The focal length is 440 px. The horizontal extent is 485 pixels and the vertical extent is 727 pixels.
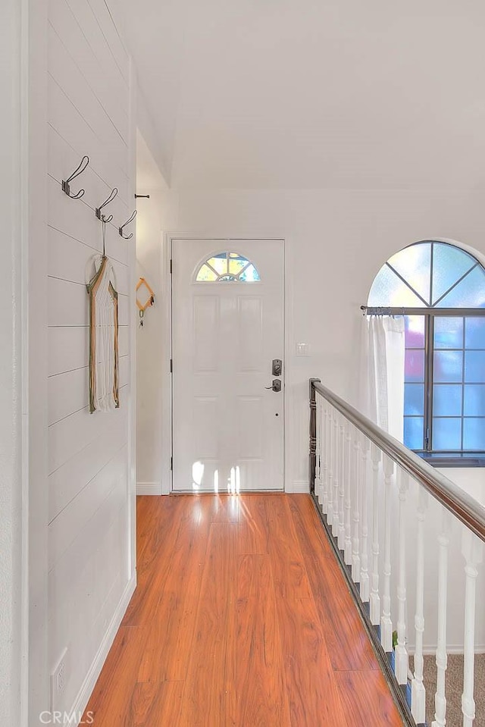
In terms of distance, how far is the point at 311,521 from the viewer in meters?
2.88

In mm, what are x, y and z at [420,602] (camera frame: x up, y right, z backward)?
(-742, 552, -1359)

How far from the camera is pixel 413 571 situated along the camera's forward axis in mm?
3344

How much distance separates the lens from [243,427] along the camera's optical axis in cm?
335

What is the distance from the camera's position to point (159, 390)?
3316 millimetres

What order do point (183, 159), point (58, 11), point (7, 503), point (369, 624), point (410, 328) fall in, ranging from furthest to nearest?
point (410, 328), point (183, 159), point (369, 624), point (58, 11), point (7, 503)

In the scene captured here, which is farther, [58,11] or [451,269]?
[451,269]

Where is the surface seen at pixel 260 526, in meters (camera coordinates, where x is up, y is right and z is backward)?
(-1.04, 0.11, -2.80)

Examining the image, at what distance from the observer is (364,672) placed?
159 cm

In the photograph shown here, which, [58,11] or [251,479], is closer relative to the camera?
[58,11]

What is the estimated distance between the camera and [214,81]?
223cm

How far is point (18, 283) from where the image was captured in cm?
100

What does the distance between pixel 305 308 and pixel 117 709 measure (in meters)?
2.61

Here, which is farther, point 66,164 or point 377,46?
point 377,46

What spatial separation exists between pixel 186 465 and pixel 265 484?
630 mm

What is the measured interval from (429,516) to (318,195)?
102 inches

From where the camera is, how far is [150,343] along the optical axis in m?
3.31

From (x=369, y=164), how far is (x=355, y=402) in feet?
5.61

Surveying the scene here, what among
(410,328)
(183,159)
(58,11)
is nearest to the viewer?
(58,11)

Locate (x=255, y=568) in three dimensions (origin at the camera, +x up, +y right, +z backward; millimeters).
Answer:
(-1077, 70, -2301)

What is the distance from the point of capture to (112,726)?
137 centimetres

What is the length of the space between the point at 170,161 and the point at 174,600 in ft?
8.65

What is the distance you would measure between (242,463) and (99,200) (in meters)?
2.29
